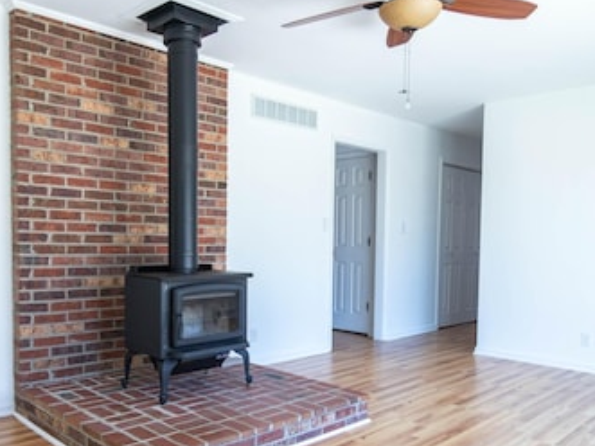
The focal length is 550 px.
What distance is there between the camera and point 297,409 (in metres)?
3.05

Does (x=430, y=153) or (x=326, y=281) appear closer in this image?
(x=326, y=281)

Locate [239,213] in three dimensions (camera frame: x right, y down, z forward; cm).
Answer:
(-48, -7, 464)

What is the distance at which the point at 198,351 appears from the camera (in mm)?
3176

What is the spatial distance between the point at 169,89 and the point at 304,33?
0.95 metres

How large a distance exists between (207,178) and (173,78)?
41.4 inches

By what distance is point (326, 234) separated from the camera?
5344 millimetres

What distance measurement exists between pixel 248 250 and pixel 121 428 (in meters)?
2.22

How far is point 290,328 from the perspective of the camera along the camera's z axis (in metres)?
5.00

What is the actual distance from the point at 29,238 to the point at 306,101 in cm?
280

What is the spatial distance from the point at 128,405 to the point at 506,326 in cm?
379

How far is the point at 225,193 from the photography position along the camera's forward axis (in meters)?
4.47

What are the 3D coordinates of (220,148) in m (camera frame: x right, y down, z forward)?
(-0.61, -0.58, 4.44)

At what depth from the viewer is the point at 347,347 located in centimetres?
555

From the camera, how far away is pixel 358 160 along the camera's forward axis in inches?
250

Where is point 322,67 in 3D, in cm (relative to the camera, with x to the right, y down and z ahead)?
(20, -120, 444)

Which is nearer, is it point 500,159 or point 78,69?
point 78,69

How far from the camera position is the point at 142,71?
3940 mm

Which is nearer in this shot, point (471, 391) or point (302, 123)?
point (471, 391)

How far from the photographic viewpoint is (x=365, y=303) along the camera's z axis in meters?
6.26

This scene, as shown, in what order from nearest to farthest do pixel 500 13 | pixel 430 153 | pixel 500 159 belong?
pixel 500 13, pixel 500 159, pixel 430 153

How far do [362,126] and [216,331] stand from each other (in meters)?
3.15

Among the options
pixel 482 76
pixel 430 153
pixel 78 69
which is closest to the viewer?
pixel 78 69
